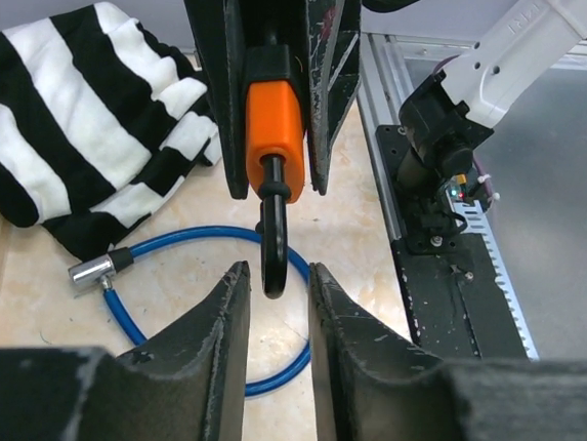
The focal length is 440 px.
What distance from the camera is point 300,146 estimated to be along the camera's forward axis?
148mm

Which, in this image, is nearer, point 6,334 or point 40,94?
point 6,334

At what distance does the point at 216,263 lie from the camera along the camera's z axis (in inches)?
18.76

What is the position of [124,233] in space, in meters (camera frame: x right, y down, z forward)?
(-0.180, 0.014, 0.465)

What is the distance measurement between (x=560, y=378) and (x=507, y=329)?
507mm

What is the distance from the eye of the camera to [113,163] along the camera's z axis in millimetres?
492

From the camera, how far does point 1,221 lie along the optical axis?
43.0cm

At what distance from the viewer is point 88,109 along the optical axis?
0.49 m

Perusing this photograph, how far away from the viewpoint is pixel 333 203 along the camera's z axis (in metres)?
0.54

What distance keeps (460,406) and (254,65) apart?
13.9 centimetres

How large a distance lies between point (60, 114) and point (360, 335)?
1.687ft

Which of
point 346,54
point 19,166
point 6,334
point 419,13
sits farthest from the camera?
point 419,13

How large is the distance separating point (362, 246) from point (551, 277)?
231 millimetres

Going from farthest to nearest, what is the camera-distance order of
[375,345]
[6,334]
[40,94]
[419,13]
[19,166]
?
1. [419,13]
2. [40,94]
3. [19,166]
4. [6,334]
5. [375,345]

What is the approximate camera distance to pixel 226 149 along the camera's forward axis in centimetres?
16.6

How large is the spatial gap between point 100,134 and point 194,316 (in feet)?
1.49

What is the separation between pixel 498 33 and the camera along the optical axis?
408mm

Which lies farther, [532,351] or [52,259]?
[532,351]

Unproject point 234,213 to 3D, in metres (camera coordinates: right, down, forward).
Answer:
(-0.069, -0.008, 0.513)

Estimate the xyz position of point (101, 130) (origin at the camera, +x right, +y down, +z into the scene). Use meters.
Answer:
(-0.216, -0.101, 0.489)

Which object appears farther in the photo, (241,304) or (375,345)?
(241,304)

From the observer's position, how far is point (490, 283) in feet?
1.68

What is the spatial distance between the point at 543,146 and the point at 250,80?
0.64 m
